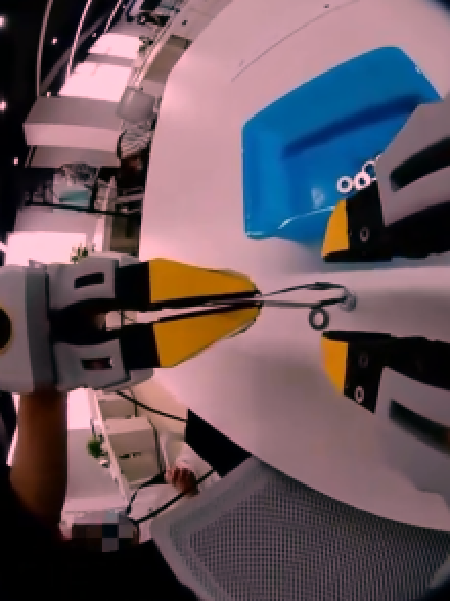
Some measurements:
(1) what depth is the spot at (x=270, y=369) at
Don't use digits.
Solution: twenty-two centimetres
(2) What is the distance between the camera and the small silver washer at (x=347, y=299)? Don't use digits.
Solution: sixteen centimetres
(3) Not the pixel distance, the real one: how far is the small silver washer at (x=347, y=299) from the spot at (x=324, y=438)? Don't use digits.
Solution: twelve centimetres
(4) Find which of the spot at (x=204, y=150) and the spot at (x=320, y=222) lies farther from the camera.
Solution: the spot at (x=204, y=150)
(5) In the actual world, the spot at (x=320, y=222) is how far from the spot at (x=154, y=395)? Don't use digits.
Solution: three hundred eleven centimetres
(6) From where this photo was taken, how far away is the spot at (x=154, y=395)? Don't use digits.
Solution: two hundred seventy-nine centimetres
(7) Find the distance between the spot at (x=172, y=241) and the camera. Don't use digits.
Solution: forty-four centimetres
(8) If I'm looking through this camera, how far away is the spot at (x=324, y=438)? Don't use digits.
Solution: seventeen centimetres
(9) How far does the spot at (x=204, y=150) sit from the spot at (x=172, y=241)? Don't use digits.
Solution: eighteen centimetres
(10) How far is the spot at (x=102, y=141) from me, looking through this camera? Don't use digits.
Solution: two hundred ninety-four centimetres
